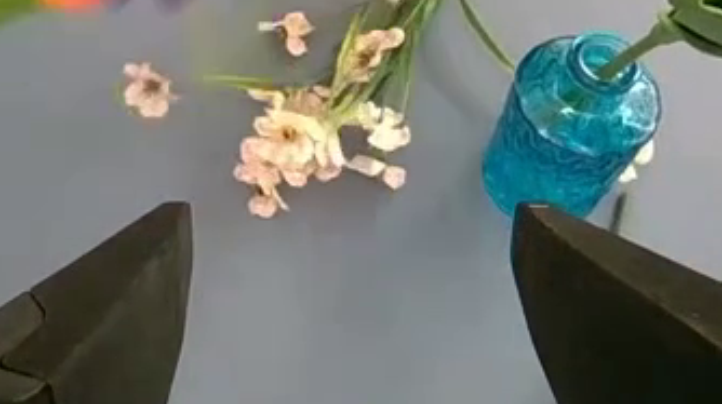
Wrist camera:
One person says the blue vase @ <569, 124> is left of the loose white spray @ <318, 126> in the camera view; another says right. Which word did the correct person use: left or right? Right
If a sheet slid horizontally across the camera's lens and covered the loose white spray @ <318, 126> before the blue vase @ <569, 124>, which side did it come in from, left or right? Left
